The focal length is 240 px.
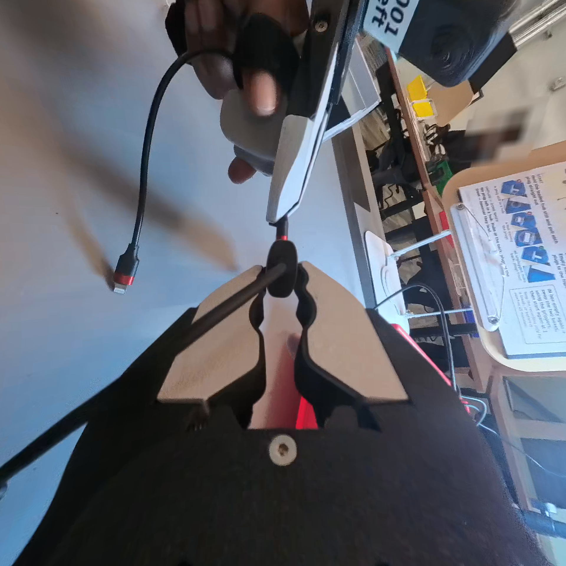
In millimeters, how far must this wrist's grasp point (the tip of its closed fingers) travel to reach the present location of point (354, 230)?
364

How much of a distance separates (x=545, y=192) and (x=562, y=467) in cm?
230.8

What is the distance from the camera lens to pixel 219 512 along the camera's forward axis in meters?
0.041

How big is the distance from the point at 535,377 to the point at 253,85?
2.923 m

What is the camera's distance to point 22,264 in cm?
12.5

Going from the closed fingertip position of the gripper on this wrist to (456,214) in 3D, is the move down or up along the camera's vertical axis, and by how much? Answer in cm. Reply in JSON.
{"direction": "up", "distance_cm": 10.8}

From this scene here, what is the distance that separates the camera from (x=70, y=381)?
0.128 m

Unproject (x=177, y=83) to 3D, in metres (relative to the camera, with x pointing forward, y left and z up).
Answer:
(0.229, 0.102, 0.192)

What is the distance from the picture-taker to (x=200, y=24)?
13.5cm

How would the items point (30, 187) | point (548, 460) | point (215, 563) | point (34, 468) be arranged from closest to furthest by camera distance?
point (215, 563)
point (34, 468)
point (30, 187)
point (548, 460)

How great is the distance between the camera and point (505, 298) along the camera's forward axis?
1.200 feet

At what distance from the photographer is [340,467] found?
0.047 m

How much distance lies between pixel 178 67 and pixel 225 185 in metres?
0.107

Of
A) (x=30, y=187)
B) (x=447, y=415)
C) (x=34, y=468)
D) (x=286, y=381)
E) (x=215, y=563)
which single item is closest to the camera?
(x=215, y=563)

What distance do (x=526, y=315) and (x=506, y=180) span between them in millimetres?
222

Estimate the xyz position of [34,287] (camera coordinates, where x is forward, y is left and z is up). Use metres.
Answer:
(0.127, 0.132, -0.002)

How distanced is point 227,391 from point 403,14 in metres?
0.225

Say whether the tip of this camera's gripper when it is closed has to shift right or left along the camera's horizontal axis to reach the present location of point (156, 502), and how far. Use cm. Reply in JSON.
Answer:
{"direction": "left", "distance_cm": 2.2}

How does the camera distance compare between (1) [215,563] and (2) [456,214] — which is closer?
(1) [215,563]

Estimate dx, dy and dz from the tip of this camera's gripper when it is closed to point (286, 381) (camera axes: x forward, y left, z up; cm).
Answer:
(9.8, -0.5, -10.8)

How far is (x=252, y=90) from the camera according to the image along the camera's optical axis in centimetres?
11.9

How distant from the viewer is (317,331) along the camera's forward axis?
0.083 m

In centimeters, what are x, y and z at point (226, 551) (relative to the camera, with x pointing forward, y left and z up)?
(3.8, 0.9, -4.3)

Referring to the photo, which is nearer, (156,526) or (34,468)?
(156,526)

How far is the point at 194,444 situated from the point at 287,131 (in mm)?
135

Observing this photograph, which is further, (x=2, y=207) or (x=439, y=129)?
(x=439, y=129)

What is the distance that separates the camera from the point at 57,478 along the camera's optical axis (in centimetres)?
11.7
